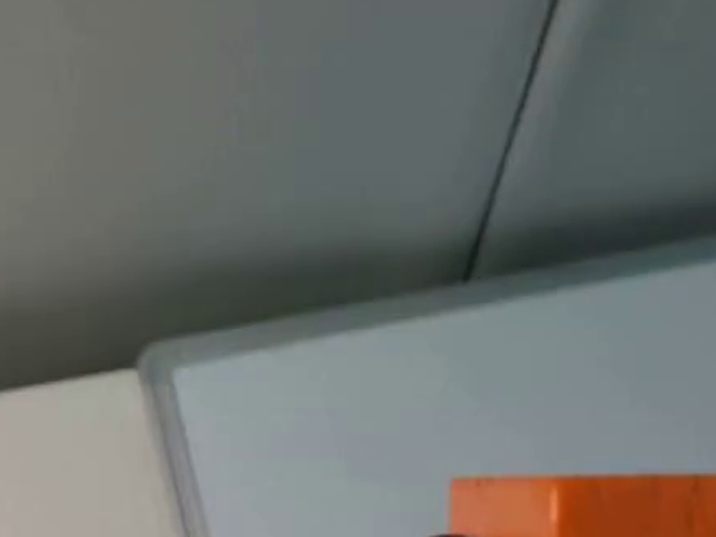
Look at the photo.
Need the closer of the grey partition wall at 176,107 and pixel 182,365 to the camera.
the grey partition wall at 176,107
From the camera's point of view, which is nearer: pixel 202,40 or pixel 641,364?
pixel 202,40
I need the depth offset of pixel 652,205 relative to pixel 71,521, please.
0.124 m
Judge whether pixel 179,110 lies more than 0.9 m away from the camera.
no
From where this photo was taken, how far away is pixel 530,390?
0.576 m
